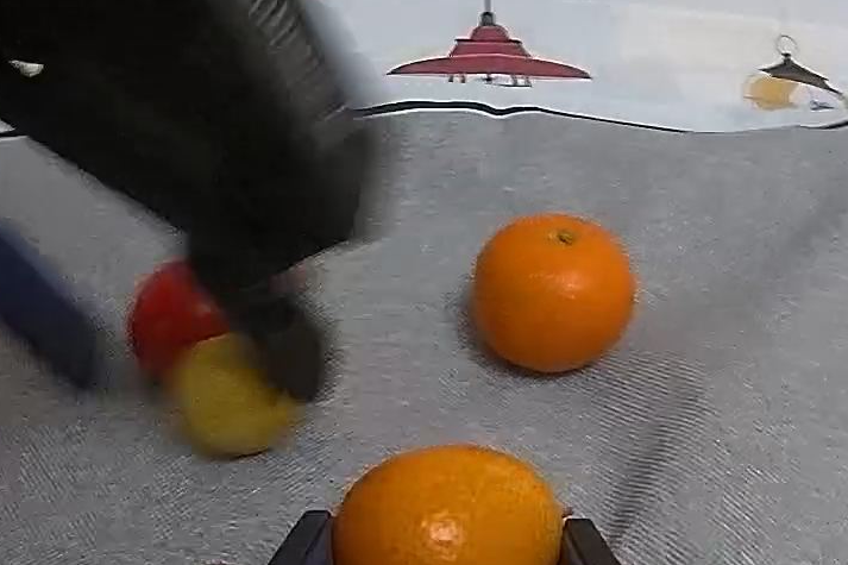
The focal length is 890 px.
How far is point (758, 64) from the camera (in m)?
0.357
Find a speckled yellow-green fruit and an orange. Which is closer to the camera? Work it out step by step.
Speckled yellow-green fruit: pixel (230, 409), depth ≈ 17.5 cm
Orange: pixel (447, 538), depth ≈ 12.3 cm
Comparison: 12.3 < 17.5
Closer to the camera: orange
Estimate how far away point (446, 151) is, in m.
0.282
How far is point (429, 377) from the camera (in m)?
0.200
